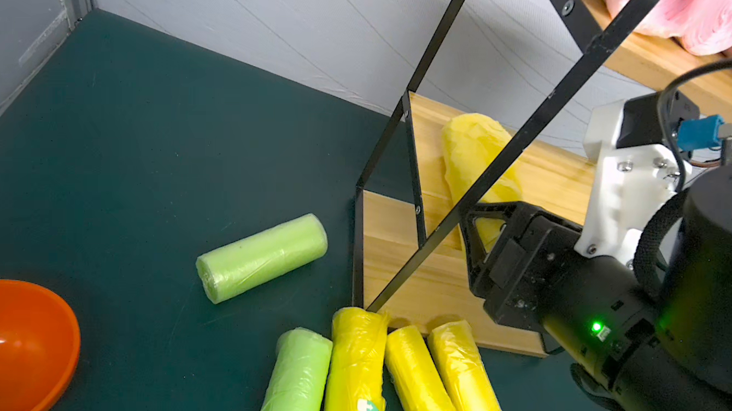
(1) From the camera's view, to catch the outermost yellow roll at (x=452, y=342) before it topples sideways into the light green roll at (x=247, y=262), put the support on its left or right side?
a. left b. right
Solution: a.
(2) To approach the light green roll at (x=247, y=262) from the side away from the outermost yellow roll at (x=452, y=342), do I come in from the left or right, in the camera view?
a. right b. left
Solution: b.
